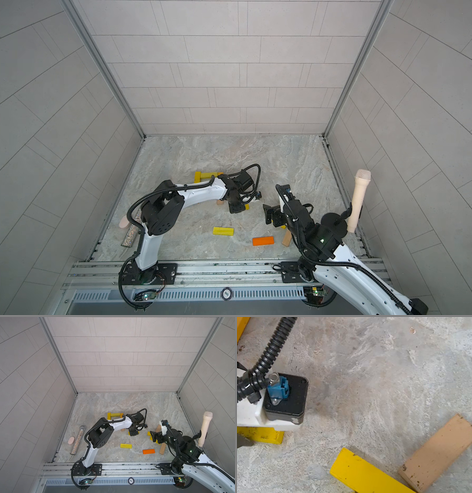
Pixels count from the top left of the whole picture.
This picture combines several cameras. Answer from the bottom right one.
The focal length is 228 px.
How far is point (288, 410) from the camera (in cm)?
18.1
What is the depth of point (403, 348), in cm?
31.5
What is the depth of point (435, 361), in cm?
29.9
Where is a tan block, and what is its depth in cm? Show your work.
Position in the image: (439, 453)
Endpoints: (408, 482), (469, 422)
Size in the image = sqrt((469 - 408)**2 + (482 - 422)**2) = 86 px
Actual size ~ 9.0 cm
Depth = focal length * actual size / size in the image = 228 * 9.0 / 86 = 23.9 cm
